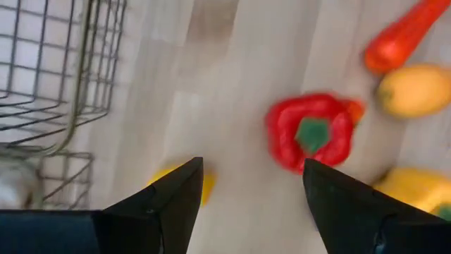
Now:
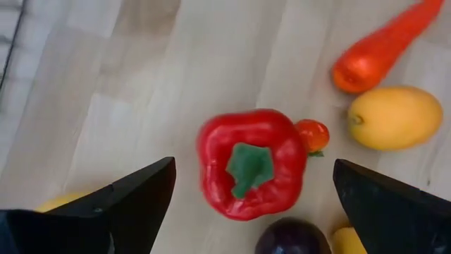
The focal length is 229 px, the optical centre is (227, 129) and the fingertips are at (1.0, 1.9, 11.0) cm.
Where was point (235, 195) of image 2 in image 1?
[305, 155]
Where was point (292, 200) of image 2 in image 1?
[345, 157]
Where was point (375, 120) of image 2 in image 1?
[403, 94]
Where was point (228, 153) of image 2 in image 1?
[296, 127]
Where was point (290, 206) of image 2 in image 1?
[343, 161]
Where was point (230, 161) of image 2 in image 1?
[298, 132]
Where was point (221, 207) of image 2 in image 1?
[292, 165]
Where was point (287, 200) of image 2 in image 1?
[341, 157]
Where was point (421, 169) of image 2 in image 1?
[442, 134]
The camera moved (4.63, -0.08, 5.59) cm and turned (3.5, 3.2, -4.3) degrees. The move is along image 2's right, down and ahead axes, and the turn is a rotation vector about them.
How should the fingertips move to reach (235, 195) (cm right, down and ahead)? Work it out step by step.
Match in image 1: (305, 155)
Lens distortion: small
With the camera's turn undone = (305, 155) rotated by (-3.5, -3.2, 4.3) degrees = (289, 174)
Shift in x = 289 - 235 = 54 px
Pixels from centre = 289 - 227 = 62 px
Depth = (focal length × move right - pixels from centre × move ahead) / shift = (229 × 4.63 - 62 × 5.59) / 54 = (1060.27 - 346.58) / 54 = 713.69 / 54 = 13.2 cm
Right of the camera = (x - centre x) × depth / focal length = (235 - 227) × 13.2 / 229 = 0.5 cm
Down from the camera = (y - centre y) × depth / focal length = (195 - 129) × 13.2 / 229 = 3.8 cm
Offset = (right, down, depth) - fingertips = (0.5, 3.8, 13.2) - (1.0, 1.9, 11.0) = (-0.5, 1.9, 2.2) cm
Would closing now pinch that exact spot? no
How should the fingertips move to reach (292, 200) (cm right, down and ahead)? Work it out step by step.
Match in image 1: (345, 157)
Lens distortion: small
With the camera's turn undone = (345, 157) rotated by (-3.5, -3.2, 4.3) degrees = (327, 179)
Shift in x = 327 - 292 = 35 px
Pixels from centre = 327 - 227 = 100 px
Depth = (focal length × move right - pixels from centre × move ahead) / shift = (229 × 4.63 - 100 × 5.59) / 35 = (1060.27 - 559) / 35 = 501.27 / 35 = 14.3 cm
Right of the camera = (x - centre x) × depth / focal length = (292 - 227) × 14.3 / 229 = 4.1 cm
Down from the camera = (y - centre y) × depth / focal length = (200 - 129) × 14.3 / 229 = 4.4 cm
Offset = (right, down, depth) - fingertips = (4.1, 4.4, 14.3) - (1.0, 1.9, 11.0) = (3.1, 2.5, 3.3) cm
Would closing now pinch that exact spot? no
